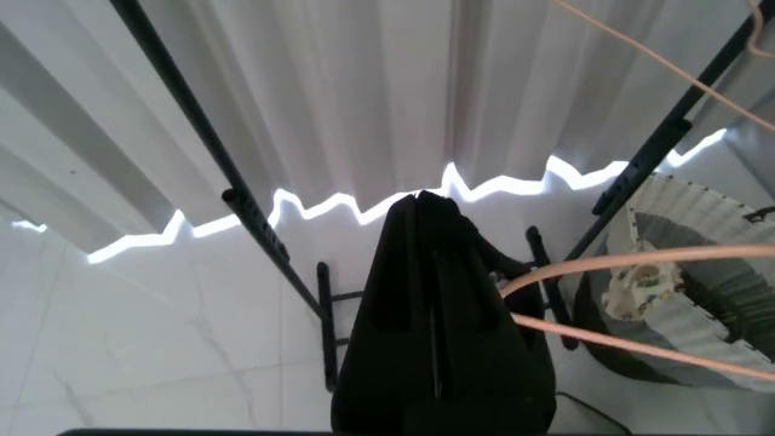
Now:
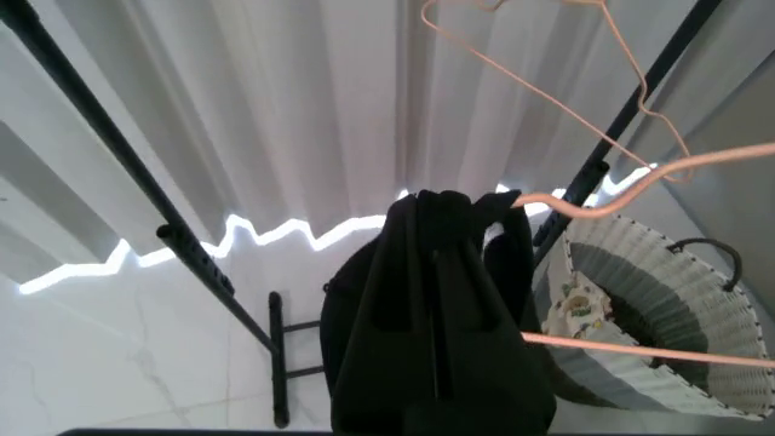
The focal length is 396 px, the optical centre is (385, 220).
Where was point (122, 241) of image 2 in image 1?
[178, 213]
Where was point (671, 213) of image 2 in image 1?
[741, 184]
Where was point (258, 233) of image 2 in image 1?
[305, 207]
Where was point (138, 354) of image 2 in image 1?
[196, 320]
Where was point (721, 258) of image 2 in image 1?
out of view
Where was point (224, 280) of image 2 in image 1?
[281, 247]
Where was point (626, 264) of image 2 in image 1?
[694, 235]
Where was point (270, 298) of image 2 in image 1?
[318, 268]
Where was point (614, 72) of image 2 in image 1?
[688, 26]
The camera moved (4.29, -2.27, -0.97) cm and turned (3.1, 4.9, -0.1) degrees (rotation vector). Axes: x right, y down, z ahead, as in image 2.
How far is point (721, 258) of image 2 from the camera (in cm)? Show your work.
Same point in image 1: out of view, so can't triangulate
Depth by eye ≈ 138.4 cm
